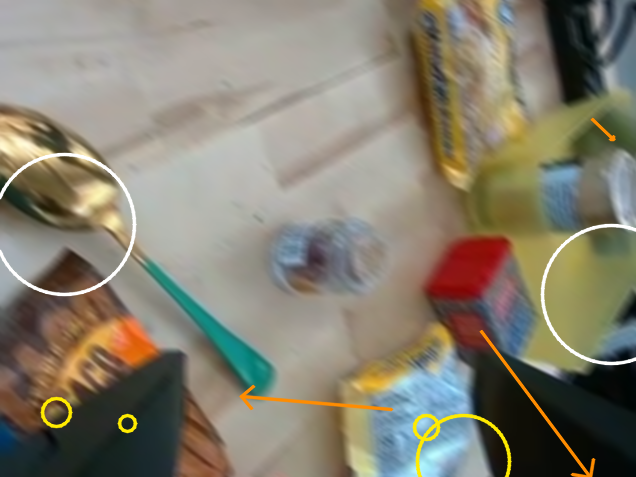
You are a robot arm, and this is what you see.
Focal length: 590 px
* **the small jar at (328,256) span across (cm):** 4
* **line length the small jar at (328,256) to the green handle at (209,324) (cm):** 7
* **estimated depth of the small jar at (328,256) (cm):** 31
